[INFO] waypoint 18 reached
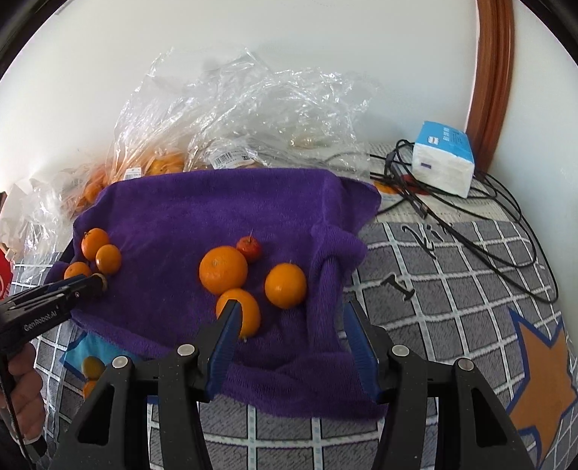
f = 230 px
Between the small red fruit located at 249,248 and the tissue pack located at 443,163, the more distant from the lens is the tissue pack.
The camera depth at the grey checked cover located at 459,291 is 162 millimeters.
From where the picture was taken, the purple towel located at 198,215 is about 254 millimeters away.
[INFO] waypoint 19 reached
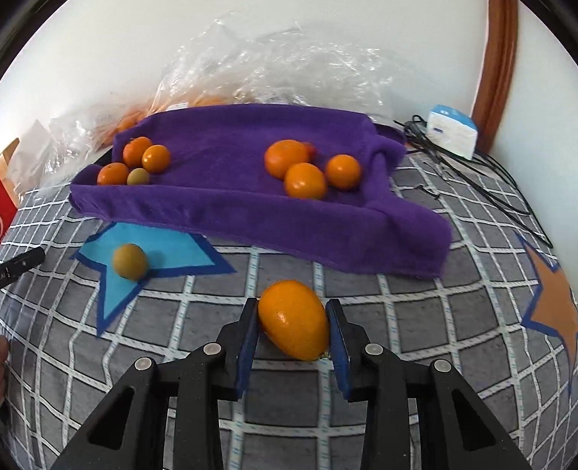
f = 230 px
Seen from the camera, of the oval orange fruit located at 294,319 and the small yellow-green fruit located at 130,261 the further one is the small yellow-green fruit.
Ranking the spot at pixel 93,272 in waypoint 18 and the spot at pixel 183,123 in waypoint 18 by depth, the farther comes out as the spot at pixel 183,123 in waypoint 18.
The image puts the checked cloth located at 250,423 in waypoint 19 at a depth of 85 millimeters.
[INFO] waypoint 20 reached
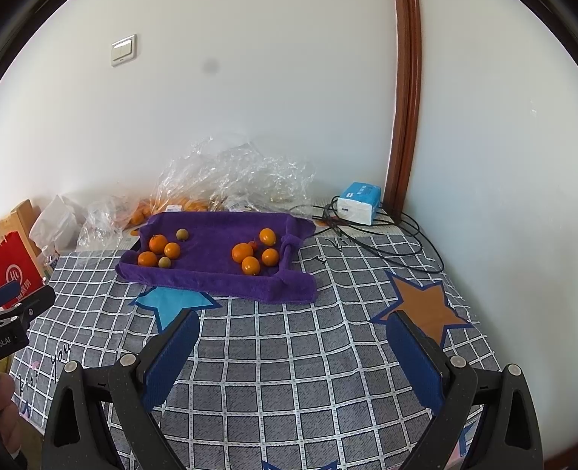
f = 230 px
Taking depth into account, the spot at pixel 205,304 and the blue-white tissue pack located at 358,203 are 395 millimeters apart.
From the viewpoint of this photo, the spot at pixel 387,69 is 497 millimeters away.
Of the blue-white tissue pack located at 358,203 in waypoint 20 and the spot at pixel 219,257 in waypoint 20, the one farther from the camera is the blue-white tissue pack located at 358,203 in waypoint 20.
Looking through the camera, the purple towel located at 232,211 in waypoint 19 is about 149 millimeters away.
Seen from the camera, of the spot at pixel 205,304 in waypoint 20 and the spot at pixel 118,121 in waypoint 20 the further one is the spot at pixel 118,121 in waypoint 20.
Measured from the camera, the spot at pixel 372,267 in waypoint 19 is 144 millimeters away.
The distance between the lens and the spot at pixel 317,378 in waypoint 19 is 102 millimeters.
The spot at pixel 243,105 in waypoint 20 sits 537 millimeters from the camera.
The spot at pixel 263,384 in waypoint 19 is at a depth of 99 millimeters.
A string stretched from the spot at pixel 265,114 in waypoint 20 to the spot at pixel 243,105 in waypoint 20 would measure 63 millimeters.
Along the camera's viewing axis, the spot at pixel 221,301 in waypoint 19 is 134 millimeters out.
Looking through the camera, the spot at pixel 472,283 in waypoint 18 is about 166 millimeters away.
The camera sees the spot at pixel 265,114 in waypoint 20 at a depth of 555 millimeters.
